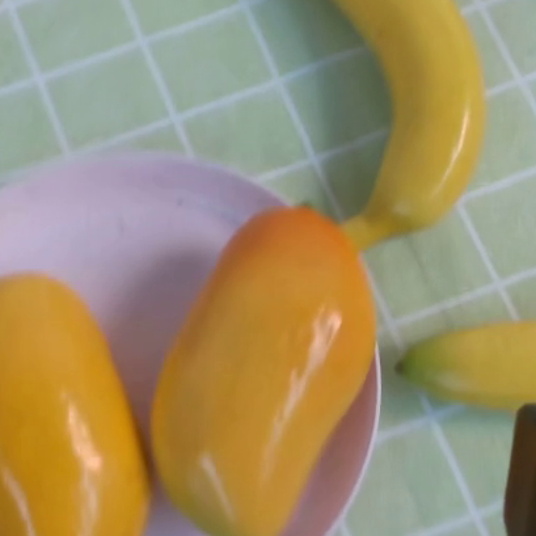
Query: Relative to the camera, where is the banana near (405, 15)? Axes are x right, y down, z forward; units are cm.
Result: [5.2, -11.2, 31.3]
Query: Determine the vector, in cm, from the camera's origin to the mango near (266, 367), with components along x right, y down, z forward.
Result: [-0.2, 2.1, 25.0]
